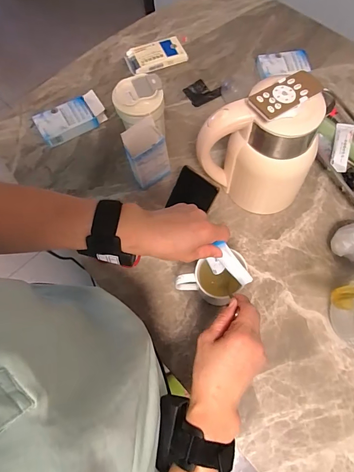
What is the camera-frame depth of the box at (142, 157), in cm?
60.2
